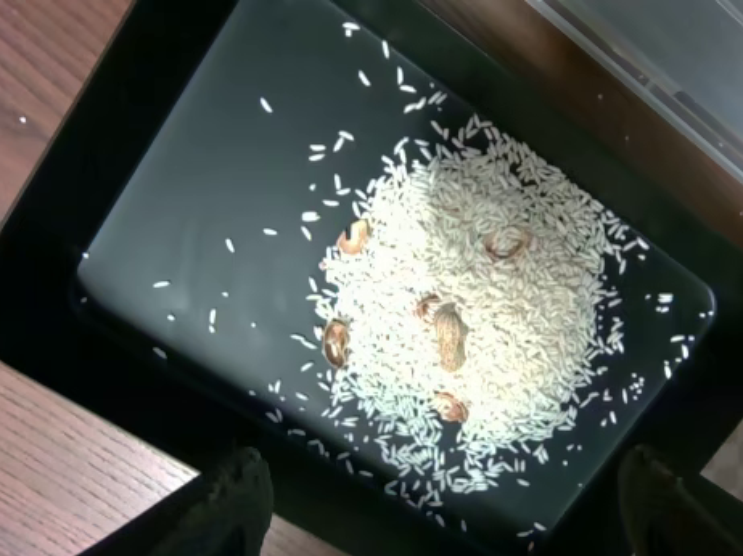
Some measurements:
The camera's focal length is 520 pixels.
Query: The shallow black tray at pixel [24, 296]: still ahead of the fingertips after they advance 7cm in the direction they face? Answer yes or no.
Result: yes
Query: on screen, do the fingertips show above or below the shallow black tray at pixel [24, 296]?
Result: below
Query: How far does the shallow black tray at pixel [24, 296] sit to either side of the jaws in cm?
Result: left: 16.0
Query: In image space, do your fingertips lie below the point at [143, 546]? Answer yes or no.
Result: no
